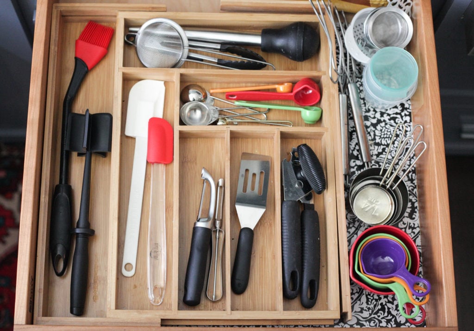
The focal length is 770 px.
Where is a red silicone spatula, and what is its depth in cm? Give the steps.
Position in the image: (158, 205)
Edges: (156, 305), (160, 118)
Span in the image = sqrt((160 - 156)^2 + (305 - 118)^2) = 187 px
Physical span ≈ 22.2 cm
Depth = focal length * physical span / span in the image = 770 * 22.2 / 187 = 91.4 cm
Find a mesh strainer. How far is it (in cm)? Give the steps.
Position in the image: (177, 46)
Edges: (125, 36), (273, 66)
Span in the image = sqrt((273 - 125)^2 + (66 - 36)^2) = 151 px
Physical span ≈ 18.8 cm
Depth = focal length * physical span / span in the image = 770 * 18.8 / 151 = 95.9 cm
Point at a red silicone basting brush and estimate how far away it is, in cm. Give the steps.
Position in the image: (62, 190)
Edges: (57, 275), (91, 21)
Span in the image = sqrt((91 - 57)^2 + (275 - 21)^2) = 256 px
Physical span ≈ 30.5 cm
Depth = focal length * physical span / span in the image = 770 * 30.5 / 256 = 91.7 cm
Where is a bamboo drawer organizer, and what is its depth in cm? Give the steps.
Position in the image: (183, 182)
Edges: (140, 12), (218, 322)
Span in the image = sqrt((218 - 140)^2 + (322 - 12)^2) = 320 px
Physical span ≈ 38.4 cm
Depth = focal length * physical span / span in the image = 770 * 38.4 / 320 = 92.4 cm
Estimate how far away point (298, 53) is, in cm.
95.0
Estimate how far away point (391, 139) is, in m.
0.94
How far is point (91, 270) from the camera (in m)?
0.90
